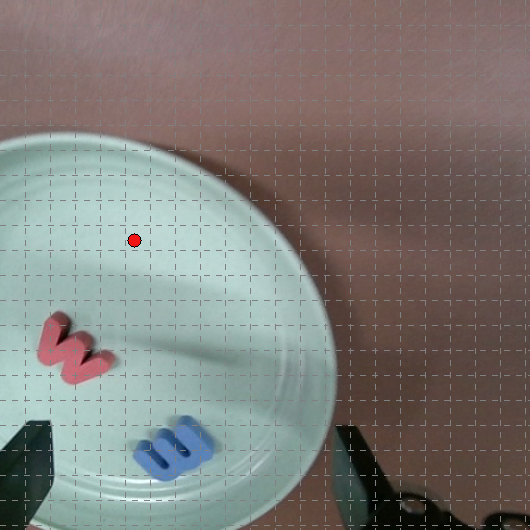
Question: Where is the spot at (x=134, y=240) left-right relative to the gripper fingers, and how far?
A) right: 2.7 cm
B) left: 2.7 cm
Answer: B)

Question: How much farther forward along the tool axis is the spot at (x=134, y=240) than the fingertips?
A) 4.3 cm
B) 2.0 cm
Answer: A)

